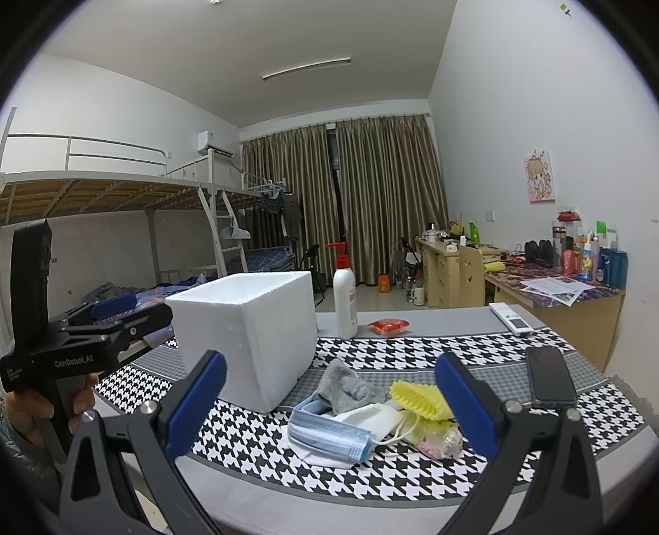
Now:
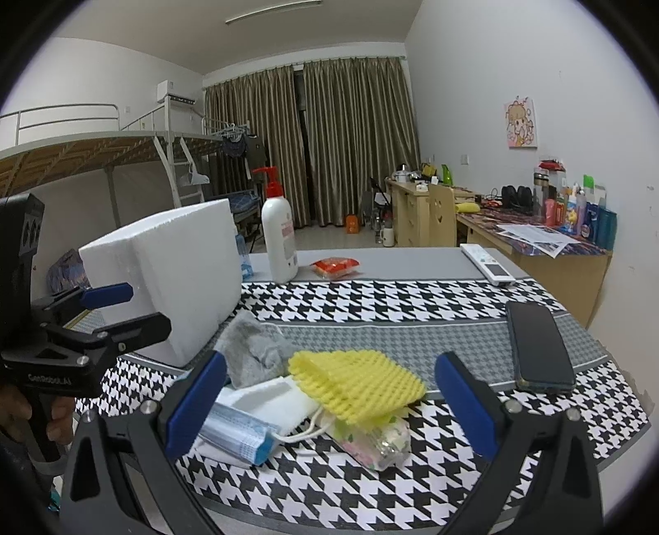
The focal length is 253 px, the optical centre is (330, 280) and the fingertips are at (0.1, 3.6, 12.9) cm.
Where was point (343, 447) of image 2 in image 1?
[417, 448]
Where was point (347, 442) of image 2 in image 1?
[422, 442]
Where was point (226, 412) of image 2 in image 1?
[338, 427]
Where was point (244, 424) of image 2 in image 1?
[351, 434]
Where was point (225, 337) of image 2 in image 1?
[327, 377]
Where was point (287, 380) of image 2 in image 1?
[376, 405]
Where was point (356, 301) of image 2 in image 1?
[410, 354]
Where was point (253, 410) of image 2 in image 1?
[357, 425]
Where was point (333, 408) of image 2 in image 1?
[421, 411]
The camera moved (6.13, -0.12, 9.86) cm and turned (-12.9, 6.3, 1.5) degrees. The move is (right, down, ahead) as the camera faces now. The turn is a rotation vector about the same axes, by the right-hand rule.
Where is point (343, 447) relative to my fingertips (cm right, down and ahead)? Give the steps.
Same point in image 1: (417, 448)
Lens distortion: too large to triangulate
Depth by eye ≈ 15.5 cm
Right of the camera ≈ 1.0 cm
Down from the camera ≈ 12.3 cm
Offset = (right, down, depth) - fingertips = (1.0, 12.3, 15.5) - (0.1, 3.6, 12.9) = (0.9, 8.7, 2.6) cm
Between the fingers? no
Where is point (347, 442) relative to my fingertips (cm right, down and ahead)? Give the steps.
Same point in image 1: (422, 442)
Lens distortion: too large to triangulate
Depth by eye ≈ 15.1 cm
Right of the camera ≈ 1.2 cm
Down from the camera ≈ 11.4 cm
Offset = (right, down, depth) - fingertips = (1.2, 11.4, 15.1) - (0.1, 3.6, 12.9) = (1.1, 7.8, 2.2) cm
Between the fingers? no
